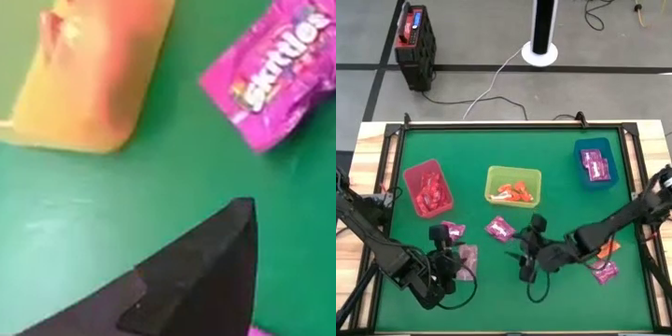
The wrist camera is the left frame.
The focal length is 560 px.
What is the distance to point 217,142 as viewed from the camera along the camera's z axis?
0.28 m

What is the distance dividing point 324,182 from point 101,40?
0.435ft

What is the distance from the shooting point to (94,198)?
1.066ft

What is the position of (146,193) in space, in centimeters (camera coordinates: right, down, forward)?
(-0.9, 1.2, 30.2)

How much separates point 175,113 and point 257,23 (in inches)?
2.54

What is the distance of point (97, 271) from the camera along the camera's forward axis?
0.31 m

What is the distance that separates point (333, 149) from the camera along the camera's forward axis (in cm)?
23.9

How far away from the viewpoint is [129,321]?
6.6 cm

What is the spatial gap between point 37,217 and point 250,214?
10.40 inches

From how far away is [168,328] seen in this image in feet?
0.21

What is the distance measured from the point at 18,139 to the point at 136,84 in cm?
7.7

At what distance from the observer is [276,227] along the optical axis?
247mm

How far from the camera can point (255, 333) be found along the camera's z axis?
0.23 m

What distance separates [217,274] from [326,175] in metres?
0.17

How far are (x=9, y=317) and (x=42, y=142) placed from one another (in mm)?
95

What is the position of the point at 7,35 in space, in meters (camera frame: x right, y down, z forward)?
(-0.097, -0.085, 0.386)

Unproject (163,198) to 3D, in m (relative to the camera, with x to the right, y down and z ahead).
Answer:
(-0.001, 0.015, 0.293)

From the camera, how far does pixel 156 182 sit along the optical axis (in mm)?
300
